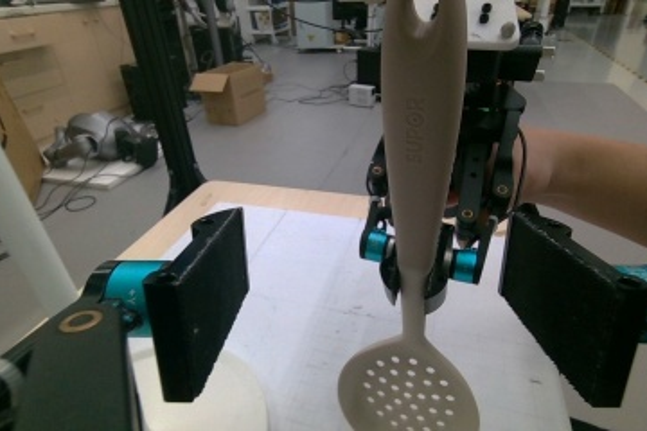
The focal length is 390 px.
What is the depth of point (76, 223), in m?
1.81
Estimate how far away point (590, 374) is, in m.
0.07
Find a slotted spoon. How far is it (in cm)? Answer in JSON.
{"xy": [403, 387], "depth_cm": 20.4}
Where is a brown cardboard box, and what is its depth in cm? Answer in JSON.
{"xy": [229, 85], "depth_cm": 268.9}
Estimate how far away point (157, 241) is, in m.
0.60
